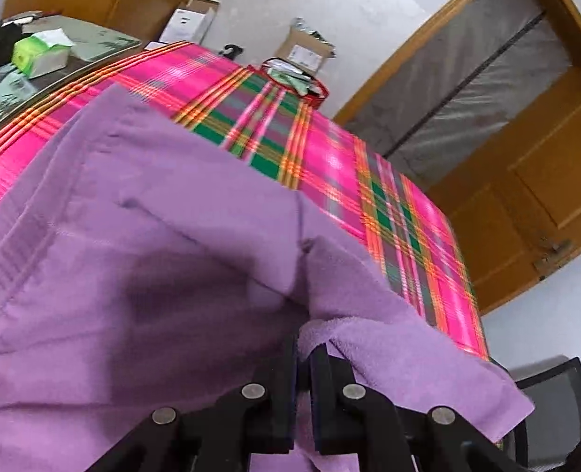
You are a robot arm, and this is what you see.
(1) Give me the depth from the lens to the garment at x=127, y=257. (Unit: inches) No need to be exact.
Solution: Approx. 6 inches.
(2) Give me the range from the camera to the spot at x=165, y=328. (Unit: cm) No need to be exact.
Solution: Approx. 15 centimetres.
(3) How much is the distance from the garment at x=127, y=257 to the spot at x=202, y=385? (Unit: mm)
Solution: Approx. 89 millimetres.
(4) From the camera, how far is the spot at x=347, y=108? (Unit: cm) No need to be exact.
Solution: Approx. 129 centimetres.
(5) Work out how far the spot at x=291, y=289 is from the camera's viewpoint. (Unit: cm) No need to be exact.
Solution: Approx. 21 centimetres.
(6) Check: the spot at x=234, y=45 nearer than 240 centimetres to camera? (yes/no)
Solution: Yes.
